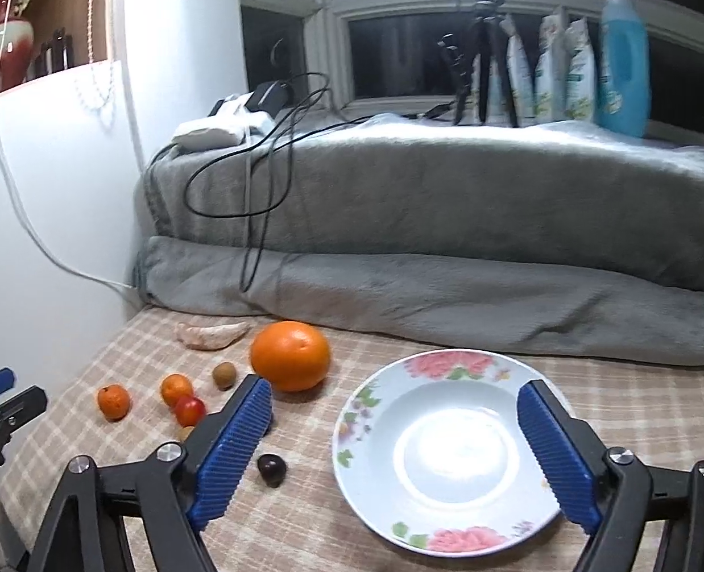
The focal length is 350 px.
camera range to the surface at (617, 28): 34.6 centimeters
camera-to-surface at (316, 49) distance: 92.4 centimeters
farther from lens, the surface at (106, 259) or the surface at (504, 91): The surface at (106, 259)
